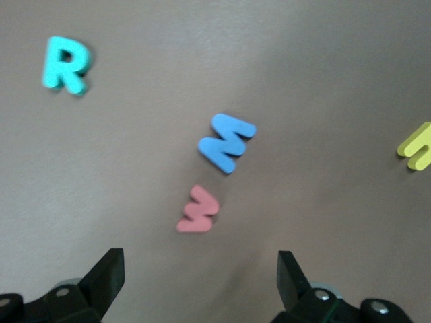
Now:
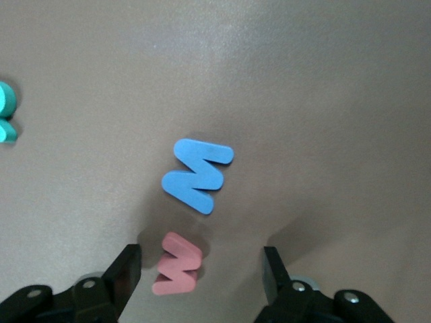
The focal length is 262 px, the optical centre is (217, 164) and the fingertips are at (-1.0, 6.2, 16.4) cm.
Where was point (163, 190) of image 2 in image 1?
[198, 150]
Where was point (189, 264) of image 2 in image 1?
[209, 210]
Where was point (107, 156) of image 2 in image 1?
[157, 118]
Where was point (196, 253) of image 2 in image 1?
[215, 202]
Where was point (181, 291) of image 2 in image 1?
[199, 231]
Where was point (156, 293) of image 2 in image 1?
[178, 230]
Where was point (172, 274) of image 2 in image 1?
[194, 216]
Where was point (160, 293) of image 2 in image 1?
[182, 230]
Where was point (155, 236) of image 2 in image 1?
[185, 186]
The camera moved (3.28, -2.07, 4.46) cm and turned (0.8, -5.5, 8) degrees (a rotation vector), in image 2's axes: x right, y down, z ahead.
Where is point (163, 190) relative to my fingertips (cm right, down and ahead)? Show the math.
In image 1: (198, 150)
Lens distortion: small
Corrected for the turn = (198, 150) rotated by (-0.8, 5.5, -8) degrees = (222, 155)
Parallax in x = 222 - 163 = 59 px
Pixels from centre = 222 - 217 = 5 px
Depth = (focal length * move right - pixels from centre * move ahead) / parallax = (262 * 3.28 - 5 * 4.46) / 59 = (859.36 - 22.3) / 59 = 837.06 / 59 = 14.2 cm
Right of the camera = (x - centre x) * depth / focal length = (163 - 217) * 14.2 / 262 = -2.9 cm
Down from the camera = (y - centre y) * depth / focal length = (190 - 164) * 14.2 / 262 = 1.4 cm
From the fingertips = (right, down, depth) - fingertips = (-2.9, 1.4, 14.2) - (-1.0, 6.2, 16.4) = (-1.9, -4.8, -2.2) cm
Would the fingertips close on that exact spot? no
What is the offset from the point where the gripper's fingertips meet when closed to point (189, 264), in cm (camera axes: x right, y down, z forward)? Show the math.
In image 1: (209, 210)
Lens distortion: small
Corrected for the turn = (209, 210) rotated by (-0.8, 5.5, -8) degrees = (241, 213)
Parallax in x = 241 - 189 = 52 px
Pixels from centre = 241 - 217 = 24 px
Depth = (focal length * move right - pixels from centre * move ahead) / parallax = (262 * 3.28 - 24 * 4.46) / 52 = (859.36 - 107.04) / 52 = 752.32 / 52 = 14.5 cm
Right of the camera = (x - centre x) * depth / focal length = (189 - 217) * 14.5 / 262 = -1.5 cm
Down from the camera = (y - centre y) * depth / focal length = (264 - 164) * 14.5 / 262 = 5.5 cm
From the fingertips = (right, down, depth) - fingertips = (-1.5, 5.5, 14.5) - (-1.0, 6.2, 16.4) = (-0.5, -0.7, -1.9) cm
Would the fingertips close on that exact spot? yes
